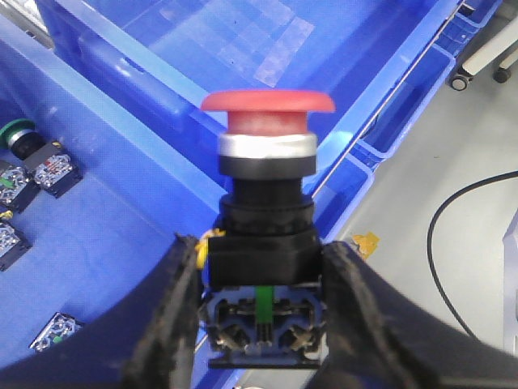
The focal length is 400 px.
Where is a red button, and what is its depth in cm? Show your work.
Pixel: (267, 100)
Endpoints: (267, 90), (267, 135)
Size in pixels = 135 - 90 = 45 px
Physical size ≈ 1.2 cm
Distance from the camera = focal length * physical size / size in pixels = 400 * 1.2 / 45 = 10.7 cm
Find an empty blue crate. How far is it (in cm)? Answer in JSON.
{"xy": [171, 33], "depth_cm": 50.6}
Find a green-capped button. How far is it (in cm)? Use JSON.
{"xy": [20, 134], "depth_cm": 38.2}
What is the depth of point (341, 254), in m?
0.105
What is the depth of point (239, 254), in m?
0.110
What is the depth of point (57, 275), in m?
0.365
